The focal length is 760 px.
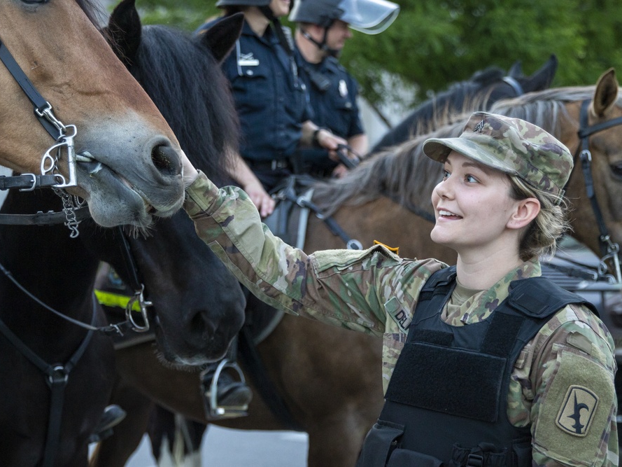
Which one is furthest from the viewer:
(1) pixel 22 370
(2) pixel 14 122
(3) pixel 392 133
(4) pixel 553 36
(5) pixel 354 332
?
(4) pixel 553 36

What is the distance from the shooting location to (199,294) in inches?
109

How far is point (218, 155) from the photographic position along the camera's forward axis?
2.89 meters

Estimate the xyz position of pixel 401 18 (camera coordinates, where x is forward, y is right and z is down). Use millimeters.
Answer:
(9320, 1102, -2624)

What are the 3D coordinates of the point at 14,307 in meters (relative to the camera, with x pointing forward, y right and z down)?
(2.72, -1.06, 0.27)

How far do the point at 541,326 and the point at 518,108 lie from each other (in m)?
2.27

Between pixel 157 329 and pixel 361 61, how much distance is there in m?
6.93

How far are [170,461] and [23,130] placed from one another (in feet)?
12.5

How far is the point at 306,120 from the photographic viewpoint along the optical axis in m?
4.66

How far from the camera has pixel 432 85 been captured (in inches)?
420

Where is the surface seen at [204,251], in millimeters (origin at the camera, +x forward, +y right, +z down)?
(2824, -394, 65)

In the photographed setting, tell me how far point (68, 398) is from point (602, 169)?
103 inches

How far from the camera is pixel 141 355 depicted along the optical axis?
13.2 feet

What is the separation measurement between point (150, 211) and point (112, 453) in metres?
2.87

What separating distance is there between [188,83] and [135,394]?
97.0 inches

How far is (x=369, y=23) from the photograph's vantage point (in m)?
5.02

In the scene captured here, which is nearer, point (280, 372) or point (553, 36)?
point (280, 372)

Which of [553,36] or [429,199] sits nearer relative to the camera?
[429,199]

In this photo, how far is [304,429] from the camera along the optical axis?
3.94 meters

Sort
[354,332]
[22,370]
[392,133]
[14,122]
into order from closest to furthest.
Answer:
[14,122] < [22,370] < [354,332] < [392,133]

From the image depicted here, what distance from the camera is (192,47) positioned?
2.95 meters

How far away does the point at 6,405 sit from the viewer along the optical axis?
2643mm

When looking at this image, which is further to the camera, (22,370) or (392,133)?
(392,133)
